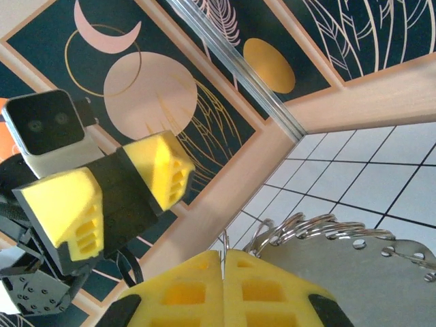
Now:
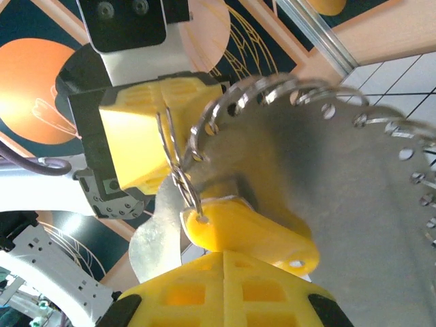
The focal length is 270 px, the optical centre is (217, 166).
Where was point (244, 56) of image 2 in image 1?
[210, 122]
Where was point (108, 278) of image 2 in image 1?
out of view
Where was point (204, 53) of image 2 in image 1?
[173, 118]
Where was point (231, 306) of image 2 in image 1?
on the gripper
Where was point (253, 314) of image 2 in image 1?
on the gripper
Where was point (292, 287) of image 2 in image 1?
on the gripper
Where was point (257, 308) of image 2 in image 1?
on the gripper
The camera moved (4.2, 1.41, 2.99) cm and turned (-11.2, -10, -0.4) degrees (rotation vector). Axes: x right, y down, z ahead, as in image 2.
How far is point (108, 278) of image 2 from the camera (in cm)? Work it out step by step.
Match in image 1: out of view, so can't triangulate
Depth ≈ 82.4 cm
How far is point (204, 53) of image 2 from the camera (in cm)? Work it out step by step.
Match in image 1: (173, 118)
Lens distortion: small
With the camera's turn undone = (173, 118) rotated by (11.2, 10, 0.4) degrees = (220, 62)
Parallax in x = 220 - 204 = 16 px
Pixels from centre = 220 - 217 = 3 px
Depth = (focal length × move right - pixels from centre × move ahead) / parallax = (270 × 4.2 - 3 × 2.99) / 16 = (1134 - 8.97) / 16 = 1125.03 / 16 = 70.3 cm
